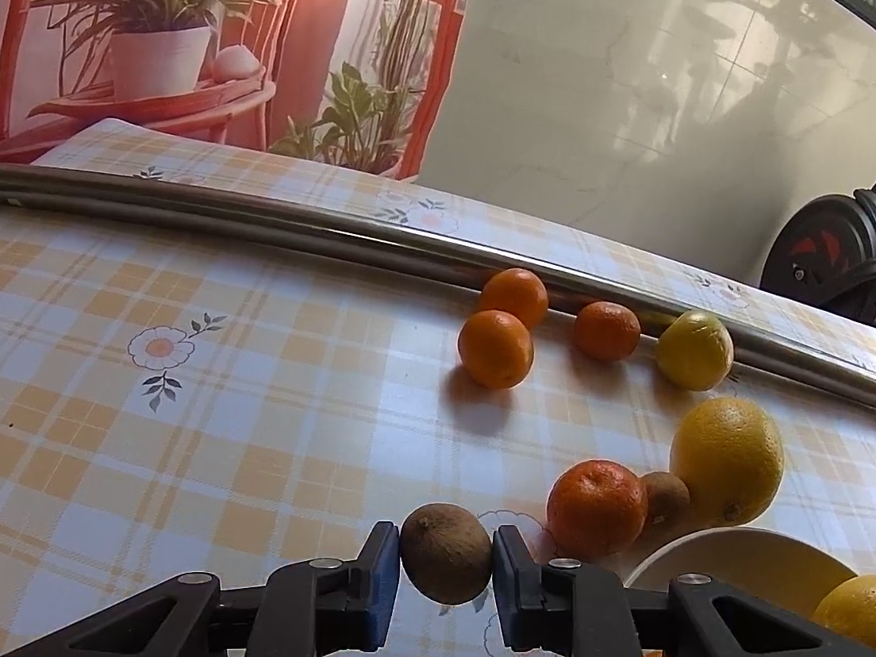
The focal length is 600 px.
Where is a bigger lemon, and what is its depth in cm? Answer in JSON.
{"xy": [693, 352], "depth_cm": 31.3}
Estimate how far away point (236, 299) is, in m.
0.288
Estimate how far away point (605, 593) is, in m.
0.091
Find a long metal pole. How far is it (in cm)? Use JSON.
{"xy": [173, 205], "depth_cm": 31.1}
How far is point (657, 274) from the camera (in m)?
0.459
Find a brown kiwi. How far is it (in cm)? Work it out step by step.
Pixel: (446, 549)
Edge pixels: (445, 504), (445, 604)
Apparent size = 604 - 504 = 100 px
Real size ~ 2.4 cm
Distance from the camera = focal length * real size / apparent size = 600 * 2.4 / 100 = 14.4 cm
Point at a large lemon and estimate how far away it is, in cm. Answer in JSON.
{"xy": [728, 449], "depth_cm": 22.9}
